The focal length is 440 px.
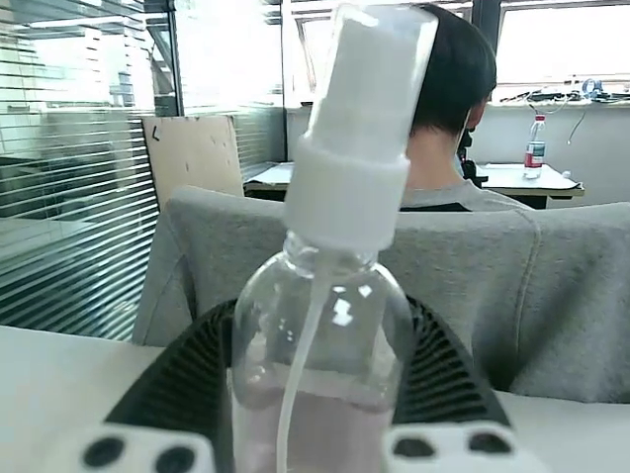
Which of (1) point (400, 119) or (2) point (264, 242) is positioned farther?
(2) point (264, 242)

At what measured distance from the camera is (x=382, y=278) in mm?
110

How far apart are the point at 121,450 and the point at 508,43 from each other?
2.75 metres

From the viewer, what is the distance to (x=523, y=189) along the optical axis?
155.9cm

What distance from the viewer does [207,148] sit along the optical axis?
122.9cm

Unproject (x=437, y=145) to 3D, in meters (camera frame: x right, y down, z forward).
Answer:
(0.159, -0.117, 0.576)

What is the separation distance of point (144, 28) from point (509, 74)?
6.198ft

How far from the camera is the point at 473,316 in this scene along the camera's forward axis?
0.43m

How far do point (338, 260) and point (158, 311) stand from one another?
47.2 cm

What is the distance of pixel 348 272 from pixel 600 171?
8.699 ft

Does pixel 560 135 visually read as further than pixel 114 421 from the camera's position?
Yes

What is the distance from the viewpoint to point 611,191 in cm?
227.9

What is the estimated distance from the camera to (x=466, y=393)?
0.09 m

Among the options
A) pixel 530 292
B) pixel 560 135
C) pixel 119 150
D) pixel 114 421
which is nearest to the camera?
pixel 114 421

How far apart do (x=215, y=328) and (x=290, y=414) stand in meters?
0.03

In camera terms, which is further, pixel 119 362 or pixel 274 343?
pixel 119 362

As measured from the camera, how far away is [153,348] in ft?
1.78

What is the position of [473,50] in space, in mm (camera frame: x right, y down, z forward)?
(194, -228, 546)

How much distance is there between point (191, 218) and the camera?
0.47 metres

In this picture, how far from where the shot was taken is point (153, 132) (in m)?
1.01

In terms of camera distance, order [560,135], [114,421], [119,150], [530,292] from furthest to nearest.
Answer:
[560,135] > [119,150] > [530,292] > [114,421]

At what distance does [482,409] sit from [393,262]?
0.34 m

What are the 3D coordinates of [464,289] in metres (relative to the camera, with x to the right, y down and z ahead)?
(0.141, 0.050, 0.419)
